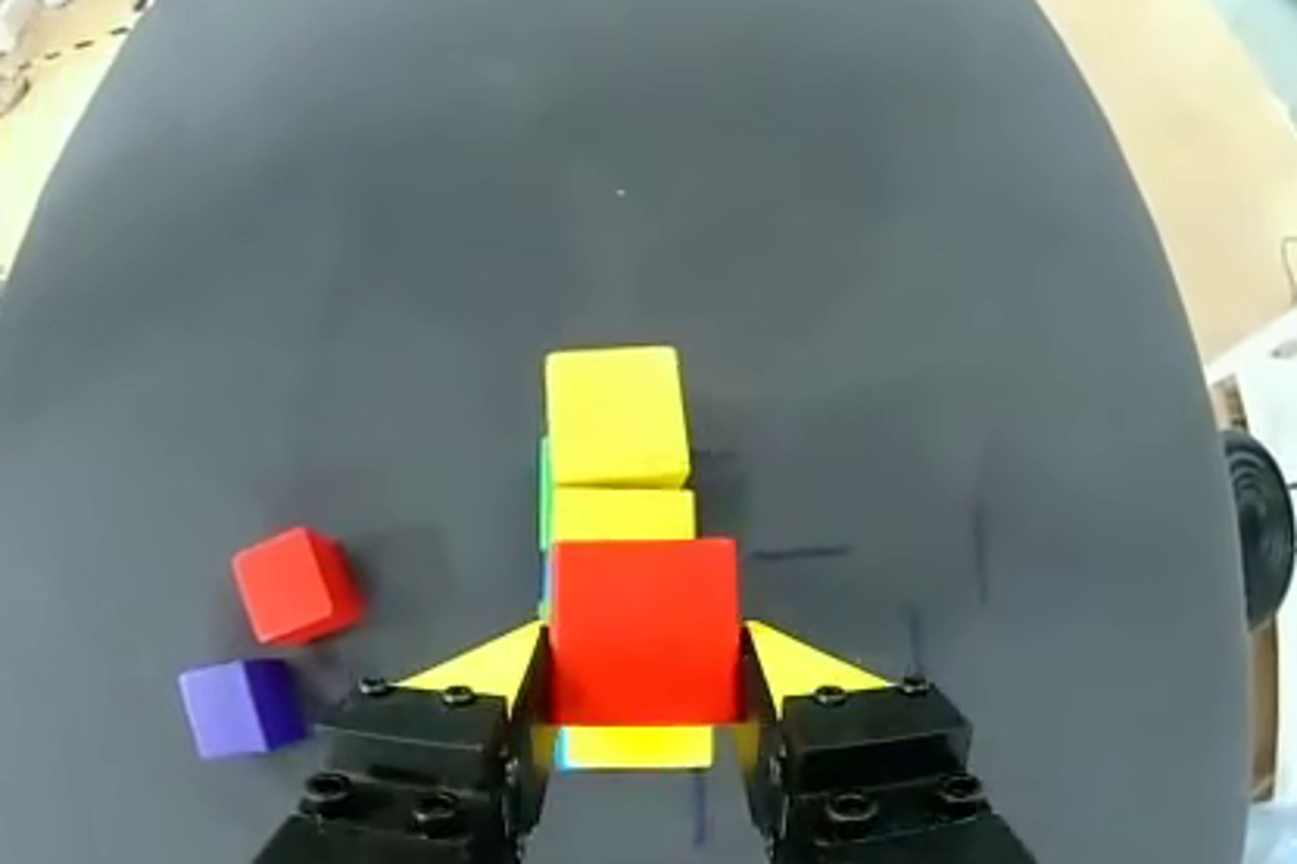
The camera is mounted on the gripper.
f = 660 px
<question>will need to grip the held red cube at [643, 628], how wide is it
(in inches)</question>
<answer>roughly 1.2 in</answer>
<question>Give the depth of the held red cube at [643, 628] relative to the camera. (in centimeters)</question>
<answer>Around 10.0 cm.</answer>
